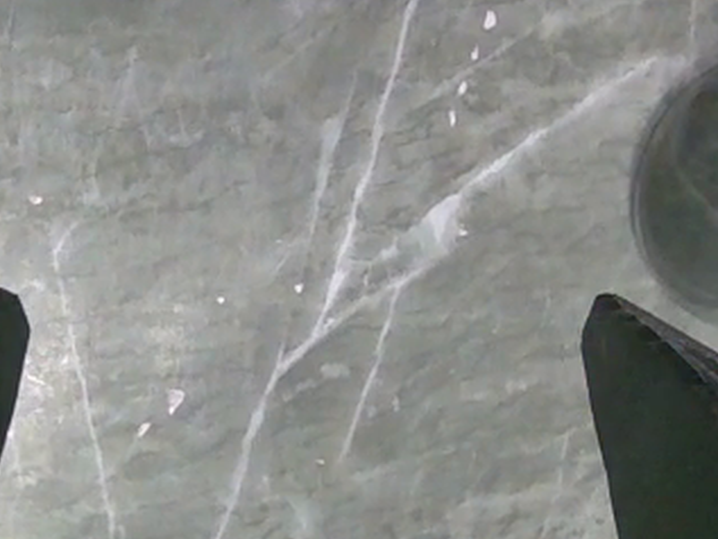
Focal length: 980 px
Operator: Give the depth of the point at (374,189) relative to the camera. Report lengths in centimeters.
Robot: 29
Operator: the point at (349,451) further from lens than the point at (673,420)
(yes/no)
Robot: Yes.
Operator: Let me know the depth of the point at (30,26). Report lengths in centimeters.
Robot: 25
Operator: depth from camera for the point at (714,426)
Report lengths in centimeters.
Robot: 10
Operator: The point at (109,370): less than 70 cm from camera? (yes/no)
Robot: Yes.
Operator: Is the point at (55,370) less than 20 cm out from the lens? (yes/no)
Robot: No.
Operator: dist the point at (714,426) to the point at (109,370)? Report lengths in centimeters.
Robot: 22
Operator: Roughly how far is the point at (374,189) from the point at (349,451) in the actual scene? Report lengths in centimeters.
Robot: 8
